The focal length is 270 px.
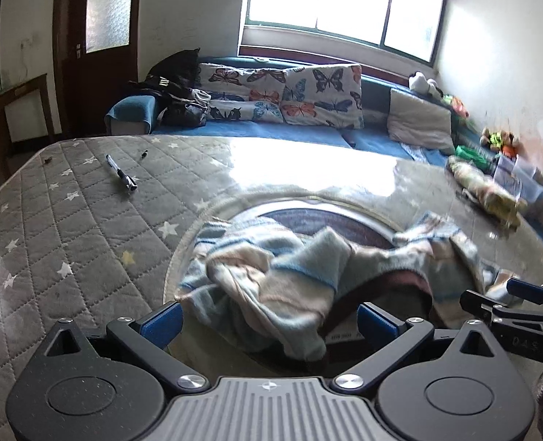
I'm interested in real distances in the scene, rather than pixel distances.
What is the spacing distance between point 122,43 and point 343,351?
2.687 m

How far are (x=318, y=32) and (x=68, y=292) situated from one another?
9.332ft

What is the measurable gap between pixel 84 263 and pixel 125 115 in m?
1.201

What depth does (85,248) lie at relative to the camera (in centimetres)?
25.8

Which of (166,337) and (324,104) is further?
(324,104)

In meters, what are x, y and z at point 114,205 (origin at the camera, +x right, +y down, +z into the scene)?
(-0.211, -0.023, 0.322)

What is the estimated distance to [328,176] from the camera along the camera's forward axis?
0.443 meters

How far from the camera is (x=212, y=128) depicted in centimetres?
143.7

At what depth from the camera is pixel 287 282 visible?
0.150 meters

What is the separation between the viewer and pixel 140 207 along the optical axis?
0.325 m

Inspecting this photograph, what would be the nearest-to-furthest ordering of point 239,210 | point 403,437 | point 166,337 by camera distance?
1. point 403,437
2. point 166,337
3. point 239,210

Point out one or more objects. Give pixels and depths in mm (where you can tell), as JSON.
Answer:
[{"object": "crumpled striped garment", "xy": [305, 274], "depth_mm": 157}, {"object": "round glass turntable", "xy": [342, 215]}, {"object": "grey quilted star cover", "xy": [68, 219], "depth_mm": 291}, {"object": "pen", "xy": [121, 174], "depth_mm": 366}]

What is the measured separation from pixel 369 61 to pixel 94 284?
9.491ft

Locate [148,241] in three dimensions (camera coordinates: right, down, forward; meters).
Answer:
(-0.137, 0.022, 0.282)

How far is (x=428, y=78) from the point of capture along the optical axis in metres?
2.336

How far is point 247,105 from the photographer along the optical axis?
5.248 feet

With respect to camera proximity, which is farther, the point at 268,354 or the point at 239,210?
the point at 239,210

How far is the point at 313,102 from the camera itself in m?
1.724
